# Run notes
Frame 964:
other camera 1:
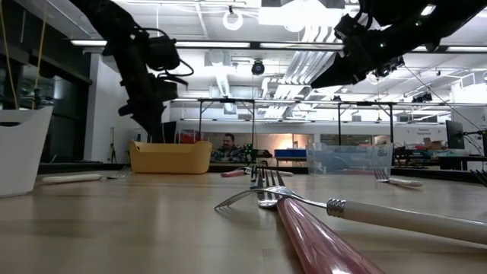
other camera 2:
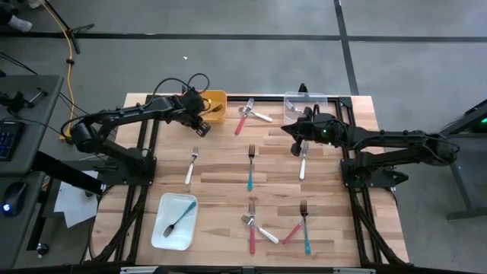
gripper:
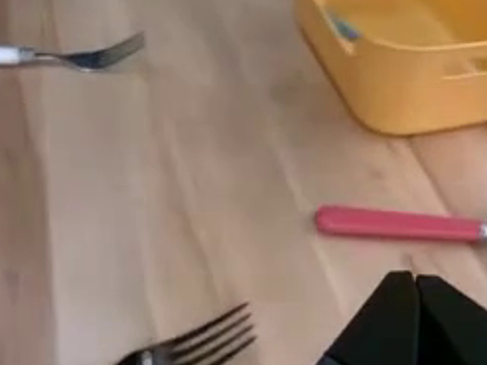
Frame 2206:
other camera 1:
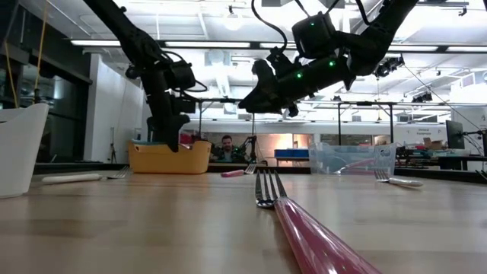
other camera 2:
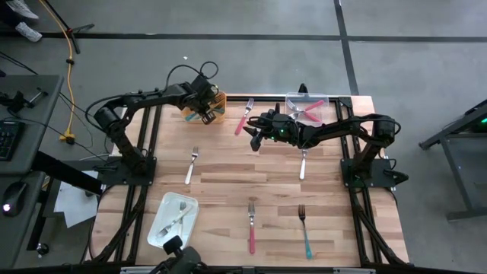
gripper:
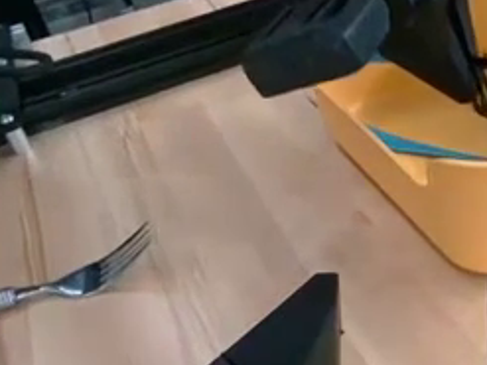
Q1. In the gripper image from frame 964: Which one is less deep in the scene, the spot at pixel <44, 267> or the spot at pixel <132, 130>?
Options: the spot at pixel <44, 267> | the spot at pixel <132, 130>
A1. the spot at pixel <44, 267>

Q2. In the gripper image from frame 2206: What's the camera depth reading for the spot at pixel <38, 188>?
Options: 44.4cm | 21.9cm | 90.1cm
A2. 44.4cm

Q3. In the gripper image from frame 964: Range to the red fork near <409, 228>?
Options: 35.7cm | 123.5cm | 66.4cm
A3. 35.7cm

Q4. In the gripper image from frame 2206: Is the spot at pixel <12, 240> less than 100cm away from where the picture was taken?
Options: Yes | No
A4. Yes

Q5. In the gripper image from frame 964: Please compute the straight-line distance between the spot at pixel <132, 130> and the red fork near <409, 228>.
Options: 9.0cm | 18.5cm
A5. 18.5cm

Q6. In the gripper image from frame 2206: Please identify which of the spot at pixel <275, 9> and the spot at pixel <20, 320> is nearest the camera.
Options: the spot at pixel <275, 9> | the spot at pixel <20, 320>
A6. the spot at pixel <20, 320>

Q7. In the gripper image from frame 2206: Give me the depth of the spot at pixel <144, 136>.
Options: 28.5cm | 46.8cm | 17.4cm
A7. 46.8cm

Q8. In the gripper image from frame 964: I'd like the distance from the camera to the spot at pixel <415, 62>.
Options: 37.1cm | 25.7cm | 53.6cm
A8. 37.1cm

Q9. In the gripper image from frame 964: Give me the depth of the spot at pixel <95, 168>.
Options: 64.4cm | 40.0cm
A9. 40.0cm

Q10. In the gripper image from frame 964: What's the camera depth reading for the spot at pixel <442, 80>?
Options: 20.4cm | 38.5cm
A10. 38.5cm

